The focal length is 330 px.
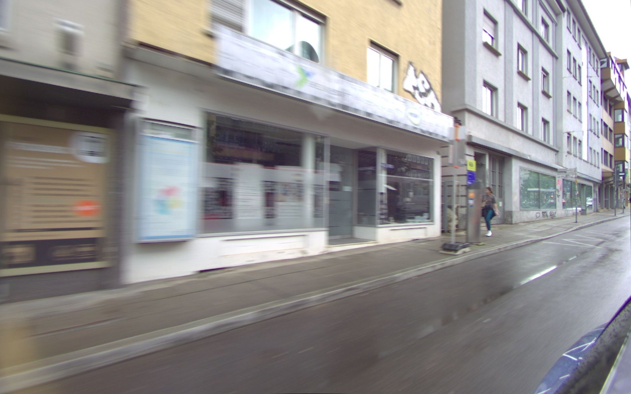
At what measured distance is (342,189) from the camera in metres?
9.85

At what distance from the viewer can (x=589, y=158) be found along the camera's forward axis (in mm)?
25880

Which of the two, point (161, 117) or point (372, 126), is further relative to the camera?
point (372, 126)

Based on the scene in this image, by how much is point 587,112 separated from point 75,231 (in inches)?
1342

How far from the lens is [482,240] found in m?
9.29

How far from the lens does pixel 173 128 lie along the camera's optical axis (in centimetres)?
523

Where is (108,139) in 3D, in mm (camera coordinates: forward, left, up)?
(4738, 2950, 757)

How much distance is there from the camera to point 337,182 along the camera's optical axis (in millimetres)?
10210

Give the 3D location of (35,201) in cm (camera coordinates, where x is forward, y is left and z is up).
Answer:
(424, 358, -10)

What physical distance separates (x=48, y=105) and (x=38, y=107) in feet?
0.40

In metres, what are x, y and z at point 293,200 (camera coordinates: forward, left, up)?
(7.80, 0.41, -0.16)

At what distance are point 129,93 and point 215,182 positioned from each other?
2.44m

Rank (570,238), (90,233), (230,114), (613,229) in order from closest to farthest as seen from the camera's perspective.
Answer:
1. (90,233)
2. (230,114)
3. (570,238)
4. (613,229)

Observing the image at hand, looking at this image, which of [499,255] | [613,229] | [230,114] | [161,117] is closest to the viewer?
[161,117]

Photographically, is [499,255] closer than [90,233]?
No

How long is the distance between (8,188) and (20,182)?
138mm

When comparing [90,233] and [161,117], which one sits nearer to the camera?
[90,233]

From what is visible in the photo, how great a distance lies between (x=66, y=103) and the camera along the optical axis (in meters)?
4.45

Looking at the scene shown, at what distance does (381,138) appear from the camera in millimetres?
9054

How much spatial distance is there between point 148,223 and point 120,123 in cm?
147

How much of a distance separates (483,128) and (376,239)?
26.2 ft

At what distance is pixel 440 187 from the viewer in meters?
13.3

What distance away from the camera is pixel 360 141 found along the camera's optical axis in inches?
334
